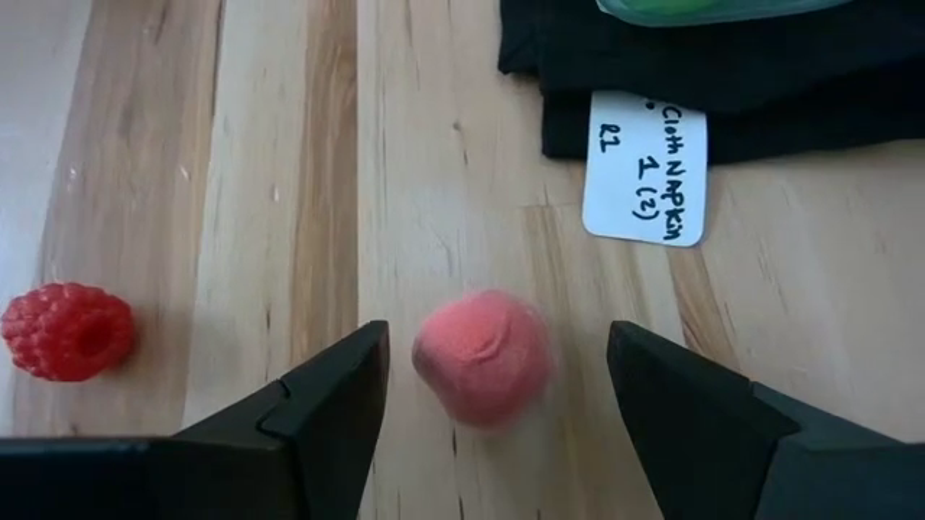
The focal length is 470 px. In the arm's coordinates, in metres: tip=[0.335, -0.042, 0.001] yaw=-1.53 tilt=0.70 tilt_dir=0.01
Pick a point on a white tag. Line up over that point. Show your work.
White tag: at (646, 171)
Going straight down, the gripper lands at: (509, 345)
Error right in the image ~ 0.044 m
Error up in the image ~ 0.054 m
Image right, in the arm's axes = (cos(yaw), sin(yaw)) = (cos(-1.53), sin(-1.53)) = (0.041, -0.999)
Image up, in the arm's axes = (-sin(yaw), cos(yaw)) = (0.999, 0.041)
Move = error right * image right + error up * image up = 0.044 * (0.041, -0.999) + 0.054 * (0.999, 0.041) = (0.056, -0.042) m
Goal = tip + move = (0.335, -0.042) + (0.056, -0.042) = (0.391, -0.084) m
Distance to move = sqrt(0.056**2 + (-0.042)**2) = 0.070 m
Already lined up (within 0.02 m)? 0.070 >= 0.02, so no
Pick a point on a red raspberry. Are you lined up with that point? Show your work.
Red raspberry: at (65, 331)
Going straight down, the gripper lands at: (509, 345)
Error right in the image ~ -0.100 m
Error up in the image ~ 0.002 m
Image right, in the arm's axes = (cos(yaw), sin(yaw)) = (cos(-1.53), sin(-1.53)) = (0.041, -0.999)
Image up, in the arm's axes = (-sin(yaw), cos(yaw)) = (0.999, 0.041)
Move = error right * image right + error up * image up = -0.100 * (0.041, -0.999) + 0.002 * (0.999, 0.041) = (-0.002, 0.100) m
Goal = tip + move = (0.335, -0.042) + (-0.002, 0.100) = (0.333, 0.058) m
Distance to move = sqrt((-0.002)**2 + 0.100**2) = 0.100 m
Lined up (within 0.02 m)? 0.100 >= 0.02, so no
